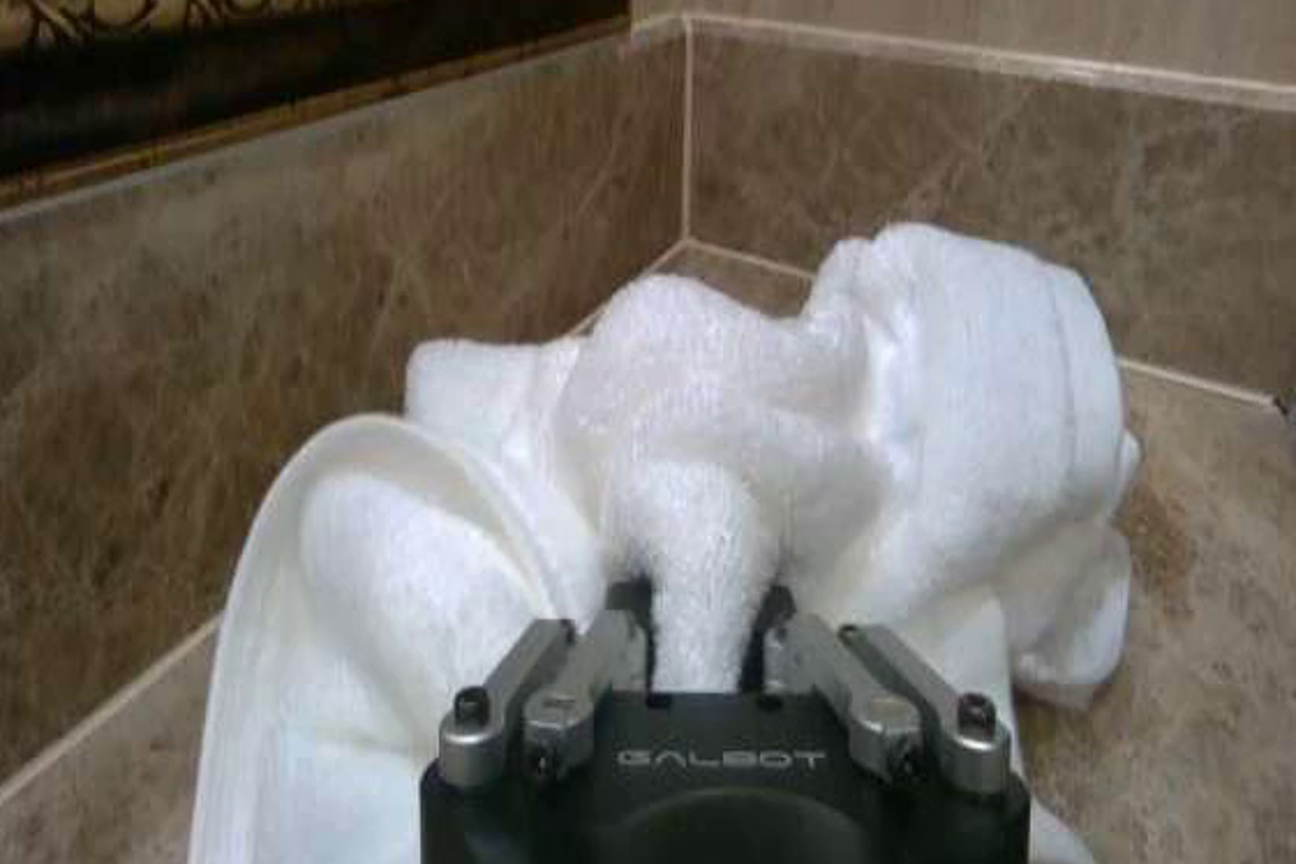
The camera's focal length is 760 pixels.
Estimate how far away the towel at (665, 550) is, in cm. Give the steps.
Real size ≈ 26.4 cm
Edges: (212, 678), (1124, 422)
Size in the image = sqrt((1124 - 212)^2 + (678 - 422)^2) = 947 px
Depth = focal length * real size / size in the image = 760 * 26.4 / 947 = 21.2 cm
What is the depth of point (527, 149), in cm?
38.3
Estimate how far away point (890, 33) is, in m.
0.463
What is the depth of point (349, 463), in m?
0.199
